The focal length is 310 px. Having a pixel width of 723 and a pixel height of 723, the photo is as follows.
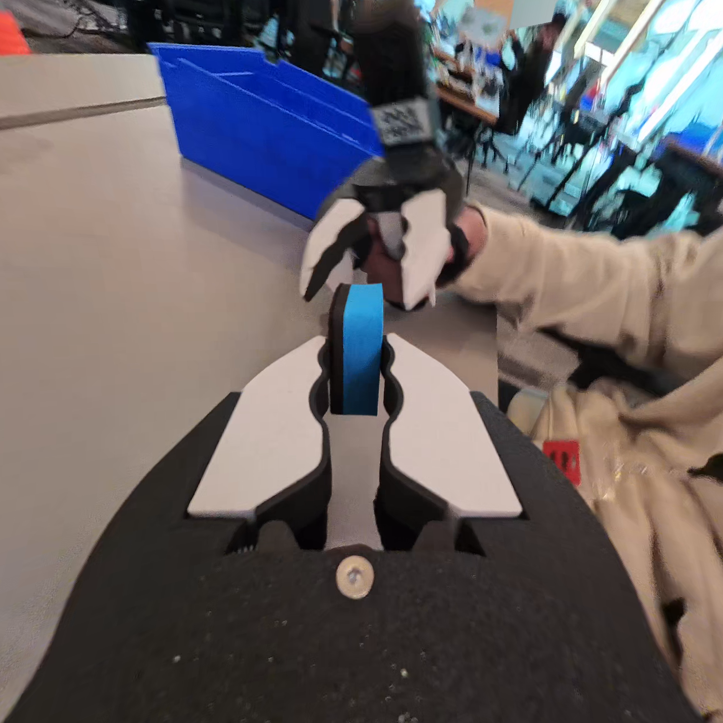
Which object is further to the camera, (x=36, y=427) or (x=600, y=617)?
(x=36, y=427)

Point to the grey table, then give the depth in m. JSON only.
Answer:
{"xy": [111, 273], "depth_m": 0.251}

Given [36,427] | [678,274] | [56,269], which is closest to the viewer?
[36,427]

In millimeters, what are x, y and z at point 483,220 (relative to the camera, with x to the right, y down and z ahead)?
(117, -136, 298)

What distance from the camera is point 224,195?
0.38m

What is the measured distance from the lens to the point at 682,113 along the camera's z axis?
3201mm

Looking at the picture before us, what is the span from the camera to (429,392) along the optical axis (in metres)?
0.09

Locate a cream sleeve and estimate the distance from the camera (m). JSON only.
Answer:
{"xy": [569, 269], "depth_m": 0.329}

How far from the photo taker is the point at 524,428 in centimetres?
36.4

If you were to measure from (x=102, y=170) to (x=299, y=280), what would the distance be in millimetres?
249

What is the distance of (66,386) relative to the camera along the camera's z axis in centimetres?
18.8

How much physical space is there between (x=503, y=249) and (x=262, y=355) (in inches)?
10.12

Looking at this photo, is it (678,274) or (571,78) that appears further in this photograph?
(571,78)

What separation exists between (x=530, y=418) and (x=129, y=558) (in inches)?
15.88

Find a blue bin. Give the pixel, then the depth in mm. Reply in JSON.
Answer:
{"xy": [270, 125], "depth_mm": 329}

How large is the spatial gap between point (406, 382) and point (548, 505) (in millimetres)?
48

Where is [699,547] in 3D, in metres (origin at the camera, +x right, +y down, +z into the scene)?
(0.243, 0.134, 0.223)

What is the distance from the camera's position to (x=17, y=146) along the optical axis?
31.5 cm

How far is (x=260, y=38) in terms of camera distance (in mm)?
4059

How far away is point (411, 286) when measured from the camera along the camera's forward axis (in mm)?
174
